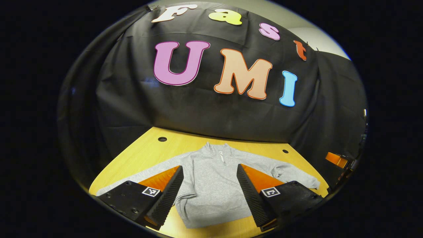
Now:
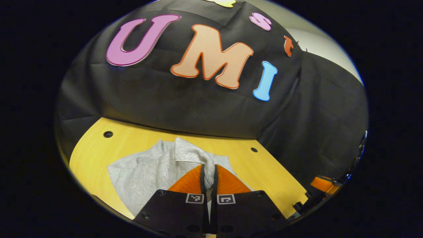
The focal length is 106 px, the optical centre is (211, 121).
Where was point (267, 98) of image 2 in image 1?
[293, 104]
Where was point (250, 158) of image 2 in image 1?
[282, 158]
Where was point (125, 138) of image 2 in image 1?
[179, 142]
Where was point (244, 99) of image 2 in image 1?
[272, 107]
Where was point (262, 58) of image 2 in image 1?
[281, 68]
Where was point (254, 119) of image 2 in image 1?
[283, 123]
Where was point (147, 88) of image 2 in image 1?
[195, 102]
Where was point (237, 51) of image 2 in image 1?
[259, 67]
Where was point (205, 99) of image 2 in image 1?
[242, 109]
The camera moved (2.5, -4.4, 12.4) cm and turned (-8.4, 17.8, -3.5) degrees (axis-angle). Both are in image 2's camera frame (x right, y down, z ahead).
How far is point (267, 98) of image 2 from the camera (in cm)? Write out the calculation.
In image 1: (293, 104)
Lens distortion: too large to triangulate
Depth: about 55.2 cm
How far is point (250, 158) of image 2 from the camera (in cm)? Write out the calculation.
In image 1: (282, 158)
Lens distortion: too large to triangulate
Depth: about 55.2 cm
